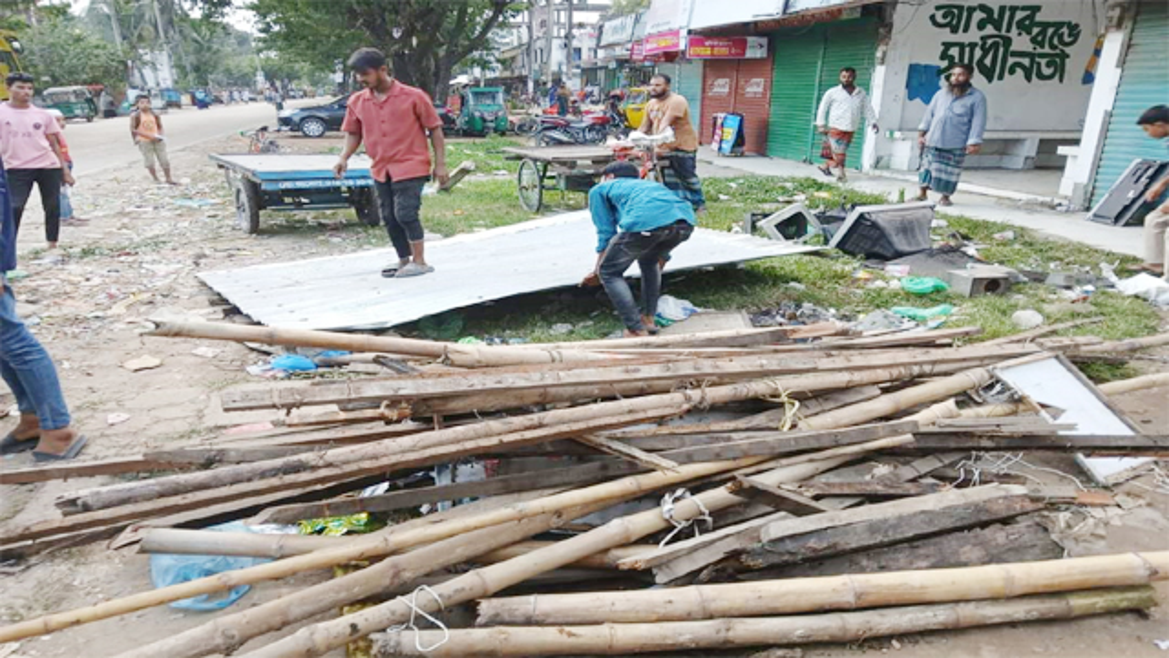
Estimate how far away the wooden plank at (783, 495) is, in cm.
256.4
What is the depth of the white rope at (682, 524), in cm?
254.2
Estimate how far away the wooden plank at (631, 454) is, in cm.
265.2
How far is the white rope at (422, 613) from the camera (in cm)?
213.1
